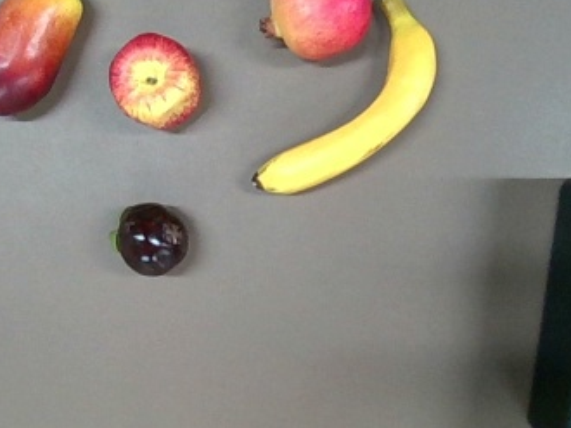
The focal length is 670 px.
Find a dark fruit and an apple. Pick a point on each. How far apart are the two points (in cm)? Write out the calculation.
Dark fruit: at (151, 238), depth ≈ 54.4 cm
Apple: at (154, 73), depth ≈ 51.5 cm
Difference in the image plane ≈ 12.5 cm
Depth difference = 54.4 - 51.5 = 2.9 cm
Distance = √(difference in the image plane² + depth difference²) = √(12.5² + 2.9²) = 12.8 cm
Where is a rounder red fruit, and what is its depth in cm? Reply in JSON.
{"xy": [320, 0], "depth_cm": 49.7}
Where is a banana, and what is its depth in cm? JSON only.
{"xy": [312, 163], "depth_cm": 54.6}
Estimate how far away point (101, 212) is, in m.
0.596
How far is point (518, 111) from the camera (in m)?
0.565
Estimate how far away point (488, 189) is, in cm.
57.5
